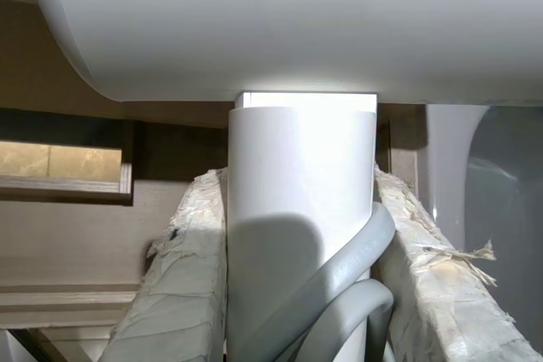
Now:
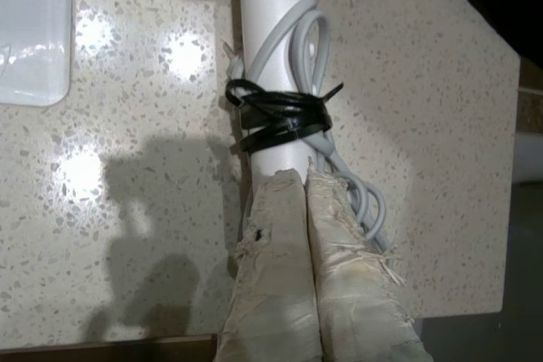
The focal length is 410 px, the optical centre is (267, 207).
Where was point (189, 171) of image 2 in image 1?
out of view
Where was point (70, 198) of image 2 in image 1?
out of view
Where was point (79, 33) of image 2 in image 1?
out of view
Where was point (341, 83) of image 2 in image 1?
out of view
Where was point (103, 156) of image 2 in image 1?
out of view
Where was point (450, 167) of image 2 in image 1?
out of view
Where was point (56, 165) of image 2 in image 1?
out of view
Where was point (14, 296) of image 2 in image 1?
out of view
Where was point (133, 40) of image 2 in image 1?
out of view
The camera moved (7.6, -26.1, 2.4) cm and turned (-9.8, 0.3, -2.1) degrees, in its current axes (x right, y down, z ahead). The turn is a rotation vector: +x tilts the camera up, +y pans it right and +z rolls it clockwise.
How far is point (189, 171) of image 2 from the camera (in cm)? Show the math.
In image 1: out of view, so can't triangulate
Estimated depth: about 24.0 cm
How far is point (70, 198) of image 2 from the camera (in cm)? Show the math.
In image 1: out of view, so can't triangulate
Estimated depth: about 22.1 cm
